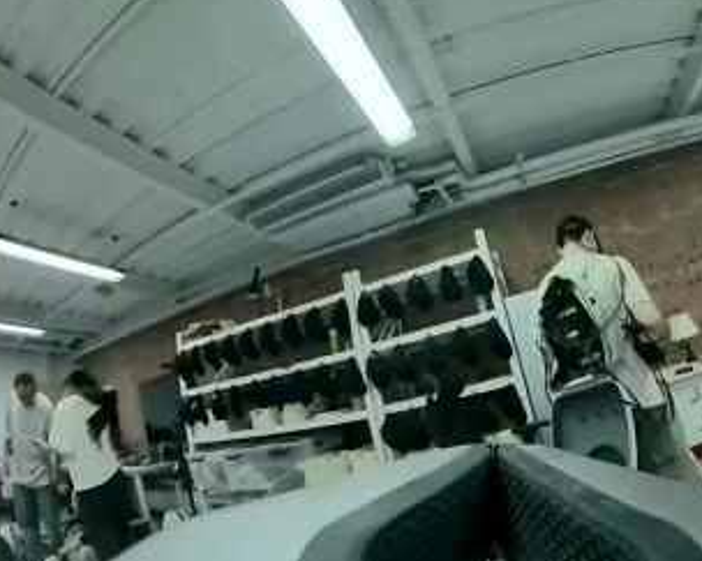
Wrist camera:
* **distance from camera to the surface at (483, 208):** 2.9 m
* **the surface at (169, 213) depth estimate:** 3.3 m
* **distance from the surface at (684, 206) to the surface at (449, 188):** 2.1 m
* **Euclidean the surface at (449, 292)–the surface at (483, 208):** 1.1 m
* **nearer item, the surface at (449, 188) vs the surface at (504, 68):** The surface at (504, 68)
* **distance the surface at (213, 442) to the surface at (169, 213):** 2.1 m
